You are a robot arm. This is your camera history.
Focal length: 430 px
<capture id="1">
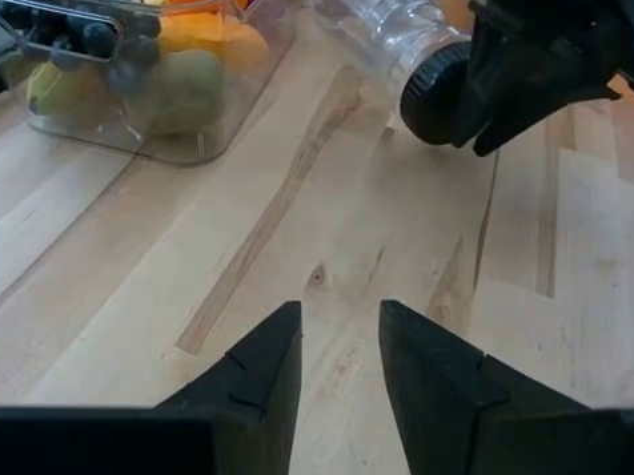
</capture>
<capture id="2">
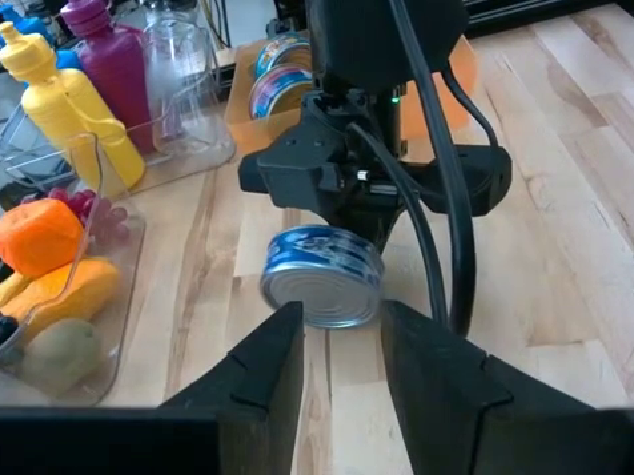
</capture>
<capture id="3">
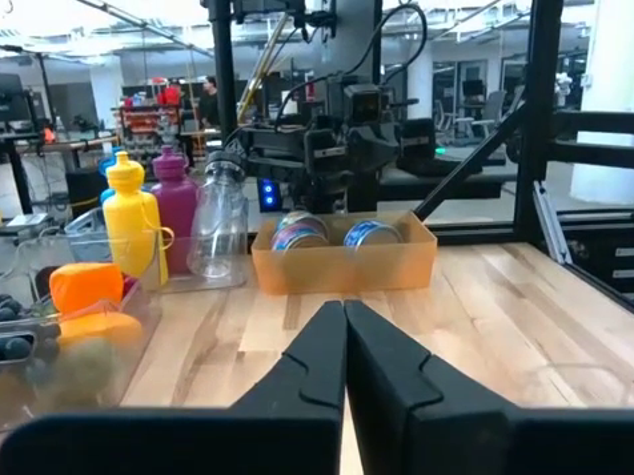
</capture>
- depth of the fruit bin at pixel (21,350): 328 mm
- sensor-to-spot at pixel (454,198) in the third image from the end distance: 291 mm
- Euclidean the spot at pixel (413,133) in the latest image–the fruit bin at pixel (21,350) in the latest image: 538 mm
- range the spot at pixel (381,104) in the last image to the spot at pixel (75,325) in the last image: 471 mm
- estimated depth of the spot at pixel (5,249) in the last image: 3849 mm
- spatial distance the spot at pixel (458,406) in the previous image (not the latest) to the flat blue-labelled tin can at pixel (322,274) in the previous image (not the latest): 203 mm
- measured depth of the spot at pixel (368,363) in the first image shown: 209 mm
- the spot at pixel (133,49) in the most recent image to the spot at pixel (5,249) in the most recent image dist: 2587 mm
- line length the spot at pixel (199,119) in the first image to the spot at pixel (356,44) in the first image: 130 mm
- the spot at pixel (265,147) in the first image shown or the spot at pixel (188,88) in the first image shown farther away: The spot at pixel (265,147) in the first image shown
